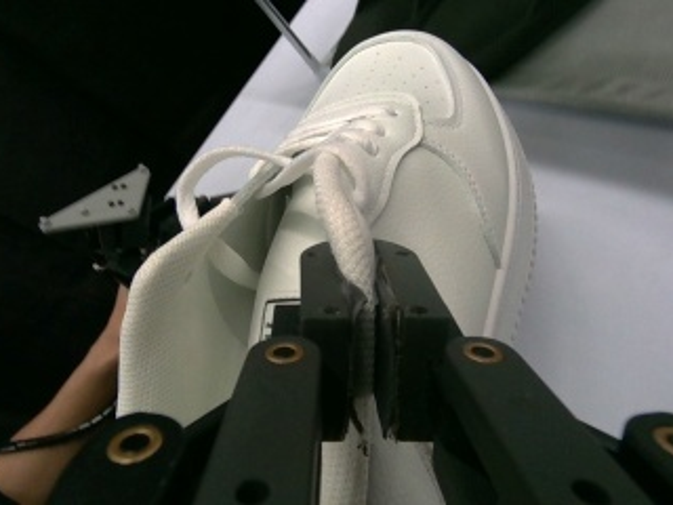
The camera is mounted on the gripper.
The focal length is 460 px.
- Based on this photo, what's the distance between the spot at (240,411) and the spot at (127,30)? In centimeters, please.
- 132.1 cm
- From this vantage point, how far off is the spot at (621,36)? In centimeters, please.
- 28.7 cm
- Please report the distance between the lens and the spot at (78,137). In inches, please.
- 45.7 in
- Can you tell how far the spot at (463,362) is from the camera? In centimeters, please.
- 7.0 cm
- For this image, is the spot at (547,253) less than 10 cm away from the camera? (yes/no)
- no
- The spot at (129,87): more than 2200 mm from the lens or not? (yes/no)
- no
